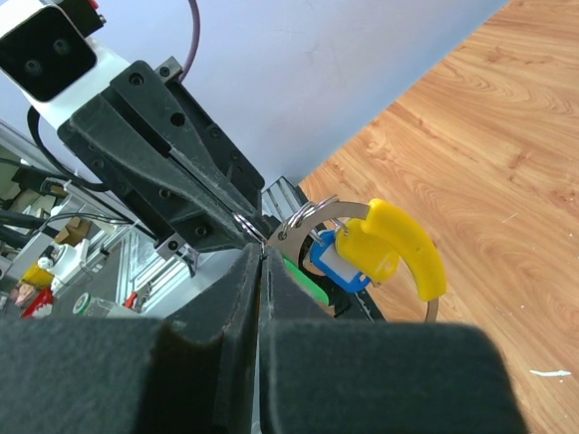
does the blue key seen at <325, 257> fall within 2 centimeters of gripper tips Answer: no
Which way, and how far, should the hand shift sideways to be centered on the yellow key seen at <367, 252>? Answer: right: 4.5 centimeters
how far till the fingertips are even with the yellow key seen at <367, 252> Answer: approx. 1.3 centimeters
